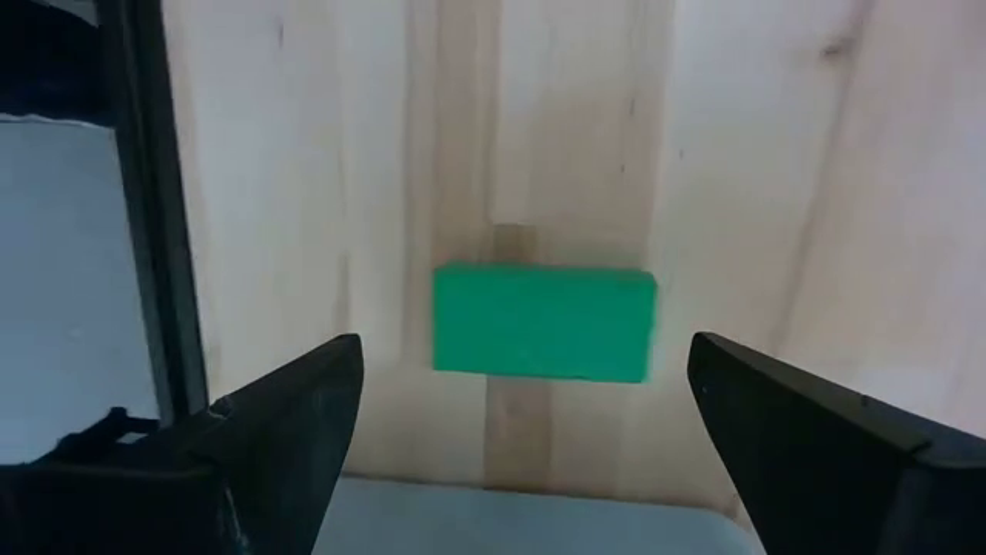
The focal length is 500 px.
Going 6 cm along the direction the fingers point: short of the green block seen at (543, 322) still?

no

